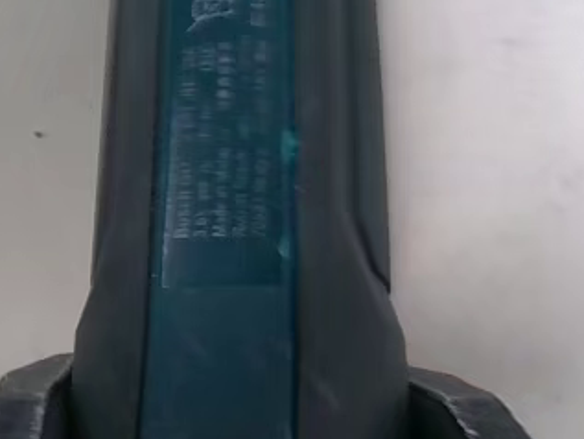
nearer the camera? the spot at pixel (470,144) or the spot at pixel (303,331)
It's the spot at pixel (303,331).
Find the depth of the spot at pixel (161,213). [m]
I'd say 0.077 metres.
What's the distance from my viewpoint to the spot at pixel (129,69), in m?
Looks like 0.084 metres.
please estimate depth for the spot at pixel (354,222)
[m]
Maybe 0.081 metres.
